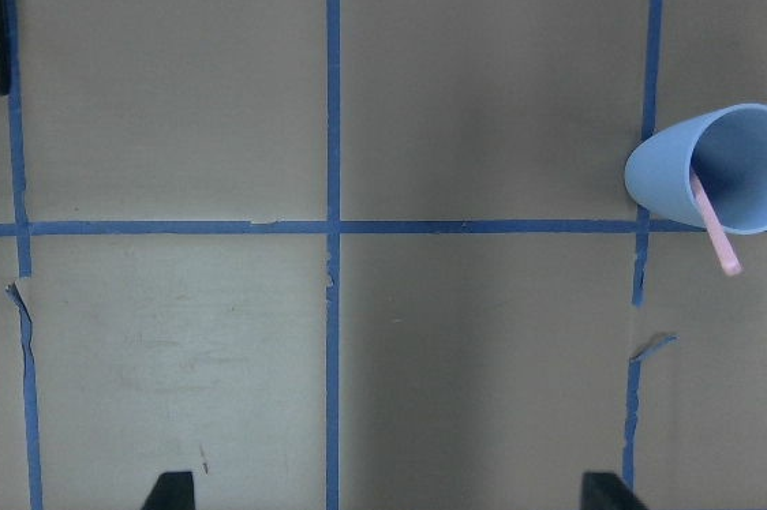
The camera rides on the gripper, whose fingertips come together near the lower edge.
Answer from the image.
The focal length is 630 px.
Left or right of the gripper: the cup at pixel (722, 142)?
It's right for the cup at pixel (722, 142).

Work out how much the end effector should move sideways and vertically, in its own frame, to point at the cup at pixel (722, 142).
It's 25.5 centimetres to the right and 10.7 centimetres up in the gripper's frame.

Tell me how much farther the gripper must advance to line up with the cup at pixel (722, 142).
29.4 centimetres along the approach axis.

